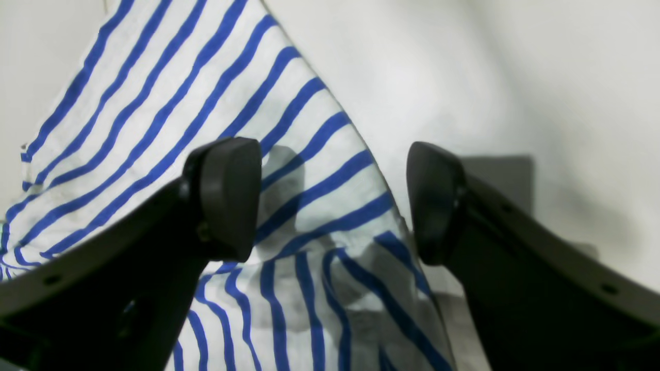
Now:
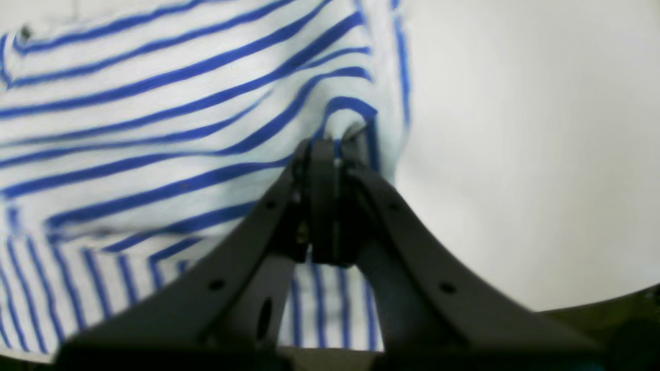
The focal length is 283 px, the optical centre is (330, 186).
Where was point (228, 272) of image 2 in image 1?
on the gripper
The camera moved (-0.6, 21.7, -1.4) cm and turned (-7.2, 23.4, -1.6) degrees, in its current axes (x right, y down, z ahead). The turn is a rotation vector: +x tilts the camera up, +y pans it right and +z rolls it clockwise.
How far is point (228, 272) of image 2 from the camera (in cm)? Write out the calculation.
In image 1: it moves with the camera, so can't triangulate
Depth by eye ≈ 6.1 cm
